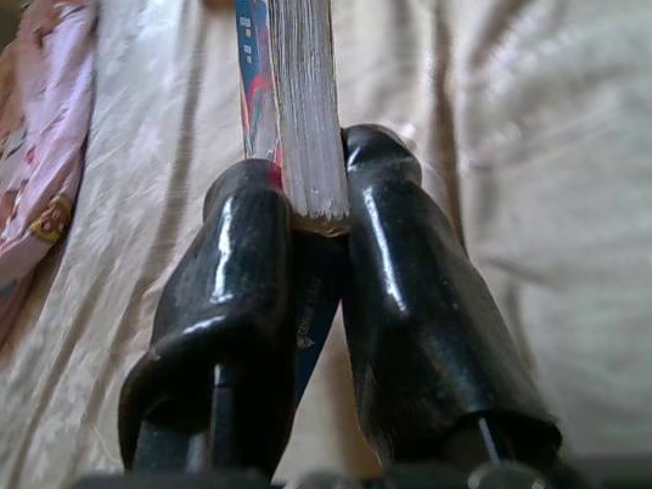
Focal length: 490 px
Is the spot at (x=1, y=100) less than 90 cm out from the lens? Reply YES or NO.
NO.
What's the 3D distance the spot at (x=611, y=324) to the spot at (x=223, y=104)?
Approximately 41.9 cm.
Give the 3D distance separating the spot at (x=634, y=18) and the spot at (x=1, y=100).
Approximately 133.5 cm.
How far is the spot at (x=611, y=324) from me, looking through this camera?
Approximately 21.1 cm.
